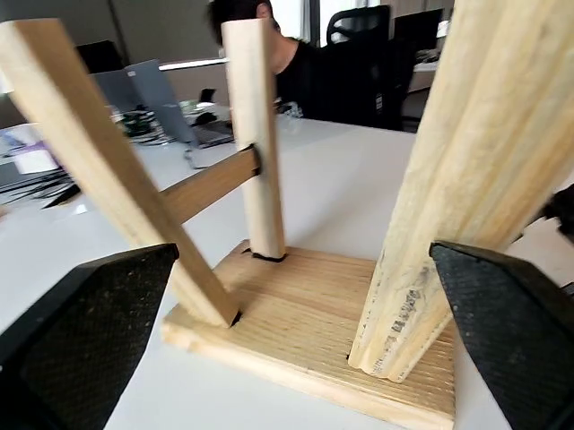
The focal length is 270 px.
How far from the camera would you say the legs at pixel column 252, row 133 is?
(1) 213mm
(2) 351mm
Answer: 1
Where along the depth axis is pixel column 126, row 265, counting from the camera?
(1) 141mm
(2) 72mm
Answer: 2
Estimate the camera's range to pixel column 105, row 360.
(1) 63mm
(2) 135mm
(3) 290mm
Answer: 1
Pixel column 471, row 354 is how far from the camera?
(1) 676mm
(2) 75mm
(3) 325mm
(4) 156mm
Answer: 2
Distance of pixel column 483, row 326 from the lens?
(1) 37mm
(2) 70mm
Answer: 2
Work out whether pixel column 436, row 176 or pixel column 336, row 403 is the more distant one.
(1) pixel column 436, row 176
(2) pixel column 336, row 403
Answer: 2
what depth is pixel column 22, row 152 at
(1) 456mm
(2) 660mm
Answer: 2
